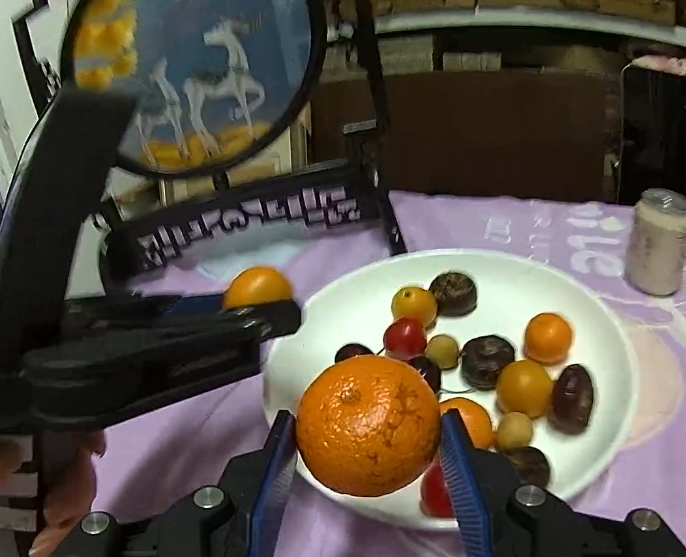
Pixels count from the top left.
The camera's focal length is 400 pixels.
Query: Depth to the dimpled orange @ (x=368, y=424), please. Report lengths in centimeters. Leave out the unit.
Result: 10.3
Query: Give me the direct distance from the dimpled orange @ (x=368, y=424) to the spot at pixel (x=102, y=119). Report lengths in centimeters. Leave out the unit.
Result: 12.1
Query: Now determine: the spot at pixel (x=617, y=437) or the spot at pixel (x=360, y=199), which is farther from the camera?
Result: spot at pixel (x=360, y=199)
